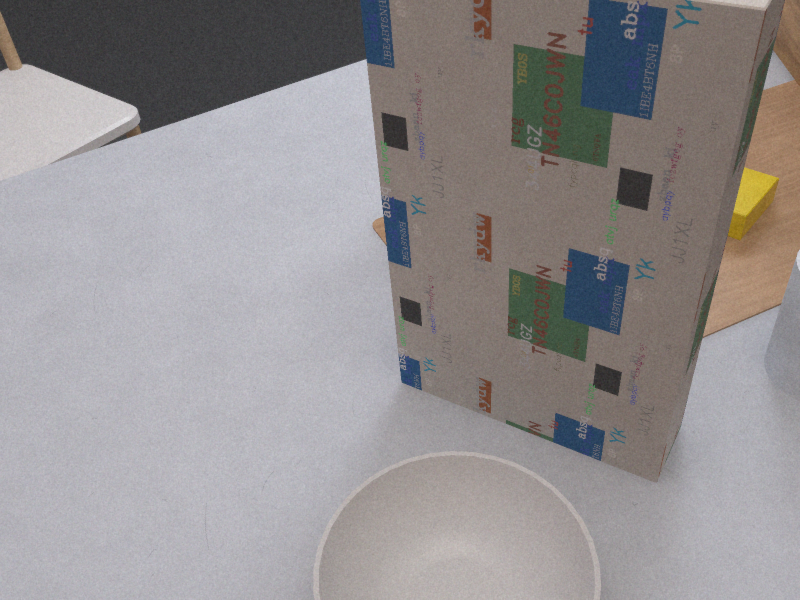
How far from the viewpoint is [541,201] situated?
0.428 meters

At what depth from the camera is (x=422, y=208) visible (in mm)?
478

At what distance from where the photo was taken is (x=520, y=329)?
1.633 feet

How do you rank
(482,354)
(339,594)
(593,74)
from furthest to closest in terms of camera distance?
(482,354) → (339,594) → (593,74)

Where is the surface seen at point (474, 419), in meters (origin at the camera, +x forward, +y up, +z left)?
(0.571, -0.085, -0.053)

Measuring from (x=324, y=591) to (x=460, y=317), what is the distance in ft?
0.614

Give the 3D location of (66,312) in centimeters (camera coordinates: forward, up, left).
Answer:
(69.2, -1.1, 28.6)

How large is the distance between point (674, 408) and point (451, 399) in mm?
164

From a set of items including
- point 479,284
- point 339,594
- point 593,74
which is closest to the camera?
point 593,74

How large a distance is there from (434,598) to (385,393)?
0.167 metres

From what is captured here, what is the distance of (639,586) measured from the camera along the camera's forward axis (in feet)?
1.538

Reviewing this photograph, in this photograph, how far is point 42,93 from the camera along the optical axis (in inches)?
63.13

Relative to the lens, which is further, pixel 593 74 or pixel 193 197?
pixel 193 197

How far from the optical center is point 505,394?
0.545 m

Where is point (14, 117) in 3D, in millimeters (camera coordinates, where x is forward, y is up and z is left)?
(1535, 347, 734)

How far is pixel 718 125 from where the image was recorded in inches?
13.86

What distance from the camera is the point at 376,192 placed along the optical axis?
79.3cm

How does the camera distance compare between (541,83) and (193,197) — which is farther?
(193,197)

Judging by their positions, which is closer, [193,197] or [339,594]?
[339,594]

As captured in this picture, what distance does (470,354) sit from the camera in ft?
1.766

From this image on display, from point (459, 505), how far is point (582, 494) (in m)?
0.084

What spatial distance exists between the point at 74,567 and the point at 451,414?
0.870ft

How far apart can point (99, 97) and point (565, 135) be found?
4.553 ft
